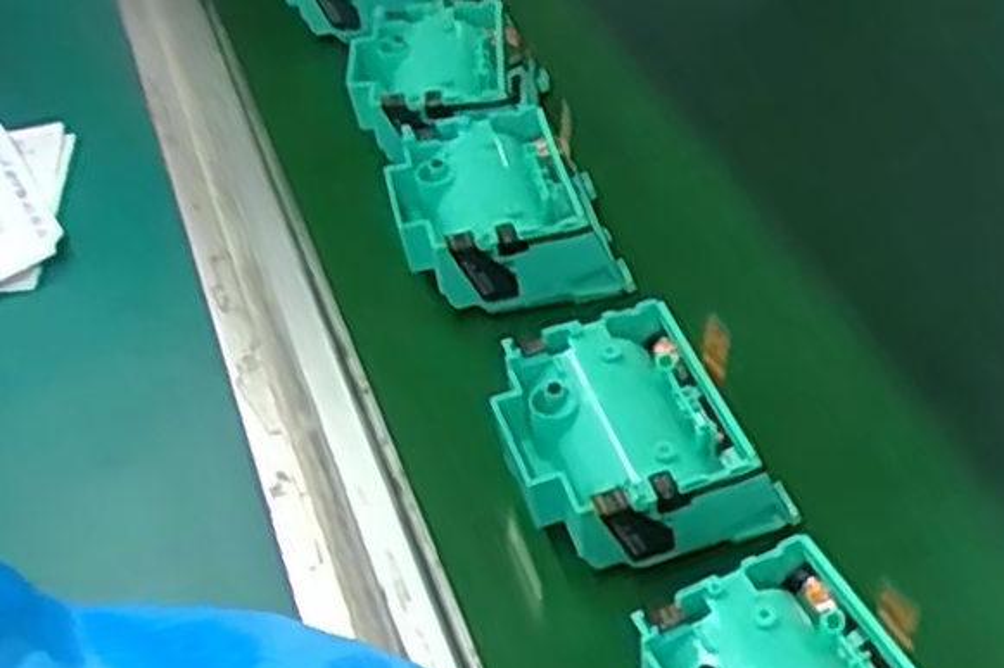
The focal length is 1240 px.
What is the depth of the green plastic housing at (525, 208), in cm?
47.0
